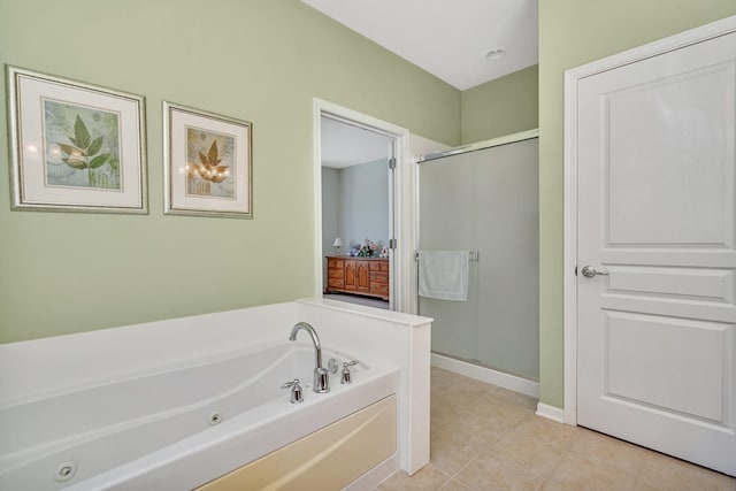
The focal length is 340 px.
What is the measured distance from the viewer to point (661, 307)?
1.75 m

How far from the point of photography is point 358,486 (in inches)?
57.2

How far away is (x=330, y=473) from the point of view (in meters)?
1.33

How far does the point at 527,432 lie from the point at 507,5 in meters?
2.71

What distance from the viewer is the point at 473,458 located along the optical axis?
175 centimetres

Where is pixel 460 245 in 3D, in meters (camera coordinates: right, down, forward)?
(0.79, 0.00, 2.95)

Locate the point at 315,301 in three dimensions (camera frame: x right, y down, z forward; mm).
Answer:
(-330, 355, 2166)

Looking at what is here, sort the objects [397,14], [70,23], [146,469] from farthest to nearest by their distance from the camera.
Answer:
[397,14] > [70,23] > [146,469]

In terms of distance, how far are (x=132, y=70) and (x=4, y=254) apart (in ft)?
3.13

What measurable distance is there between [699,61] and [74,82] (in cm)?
284

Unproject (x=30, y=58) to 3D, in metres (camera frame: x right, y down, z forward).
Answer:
(-1.35, -0.75, 1.38)

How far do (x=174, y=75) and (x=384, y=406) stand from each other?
1921mm

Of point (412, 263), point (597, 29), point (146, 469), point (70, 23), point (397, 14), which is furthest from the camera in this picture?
point (412, 263)

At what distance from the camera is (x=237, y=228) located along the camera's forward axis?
78.5 inches

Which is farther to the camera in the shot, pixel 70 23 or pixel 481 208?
pixel 481 208

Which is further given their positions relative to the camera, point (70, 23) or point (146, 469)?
point (70, 23)

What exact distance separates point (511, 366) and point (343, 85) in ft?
8.07

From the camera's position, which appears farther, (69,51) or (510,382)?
(510,382)

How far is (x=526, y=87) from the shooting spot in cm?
313

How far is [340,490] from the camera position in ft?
4.54

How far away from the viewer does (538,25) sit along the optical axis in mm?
2268

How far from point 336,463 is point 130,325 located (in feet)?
3.72

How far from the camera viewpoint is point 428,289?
10.2 feet
